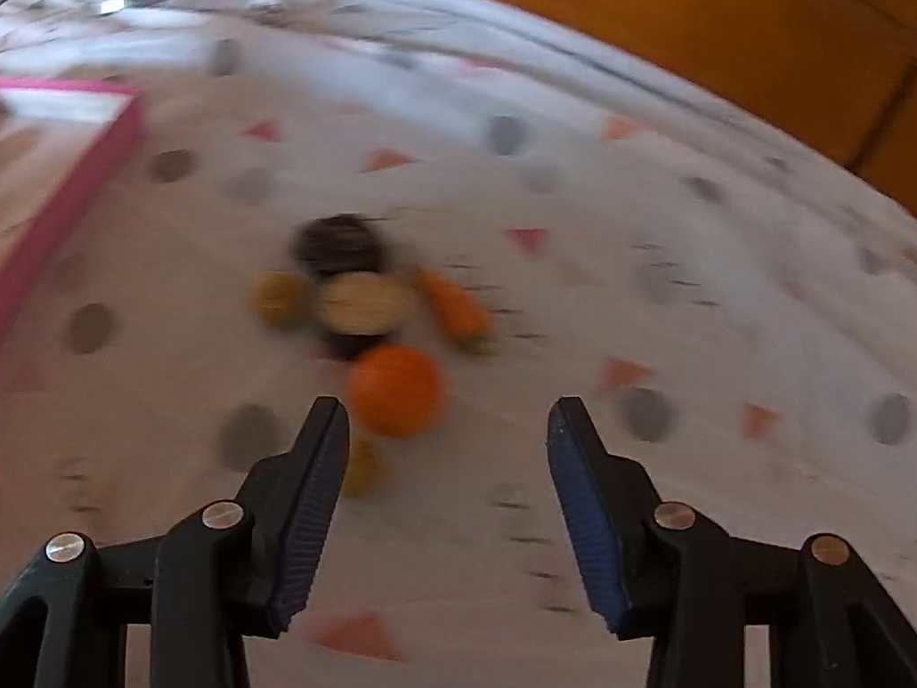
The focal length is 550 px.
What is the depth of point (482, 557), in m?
0.194
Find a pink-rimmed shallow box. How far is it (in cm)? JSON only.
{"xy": [45, 142], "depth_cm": 29.9}
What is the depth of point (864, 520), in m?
0.209
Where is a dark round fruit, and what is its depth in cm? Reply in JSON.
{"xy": [336, 243], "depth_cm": 25.1}
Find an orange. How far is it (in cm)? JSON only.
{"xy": [392, 384], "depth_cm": 20.7}
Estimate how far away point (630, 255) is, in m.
0.309
